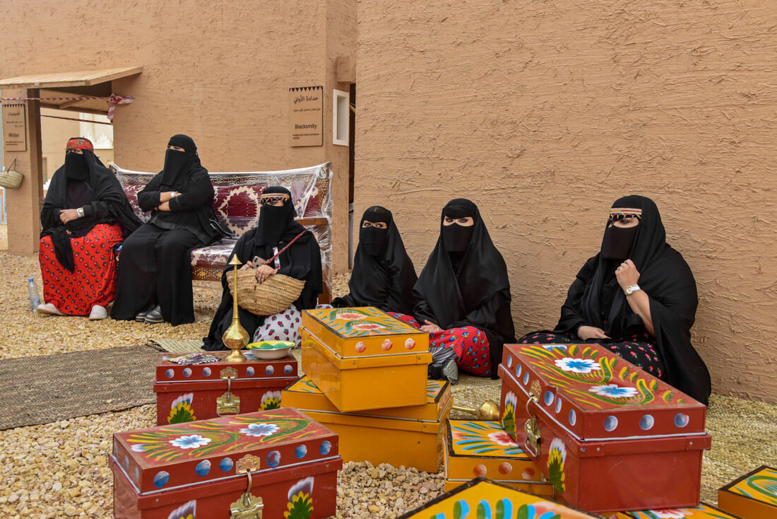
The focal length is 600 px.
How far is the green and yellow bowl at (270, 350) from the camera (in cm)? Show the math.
Endpoints: (246, 347), (295, 344)
Physical span ~ 22.2 cm
Apparent span = sqrt((295 - 246)**2 + (347 - 344)**2) = 49 px
Depth = focal length * physical span / apparent span = 600 * 22.2 / 49 = 271.8 cm
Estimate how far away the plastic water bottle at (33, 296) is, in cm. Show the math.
Endpoints: (30, 277), (36, 310)
Physical span ~ 31.0 cm
Apparent span = sqrt((36 - 30)**2 + (310 - 277)**2) = 34 px
Depth = focal length * physical span / apparent span = 600 * 31.0 / 34 = 547.1 cm
